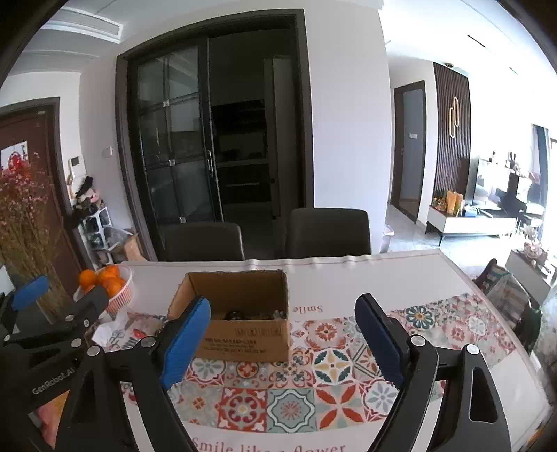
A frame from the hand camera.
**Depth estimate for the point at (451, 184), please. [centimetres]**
215.2

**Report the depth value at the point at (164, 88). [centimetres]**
120.7

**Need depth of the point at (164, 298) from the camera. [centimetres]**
61.0

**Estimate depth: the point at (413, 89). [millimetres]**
2177

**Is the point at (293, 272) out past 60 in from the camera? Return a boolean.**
false

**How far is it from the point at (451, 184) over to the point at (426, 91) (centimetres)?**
130.3

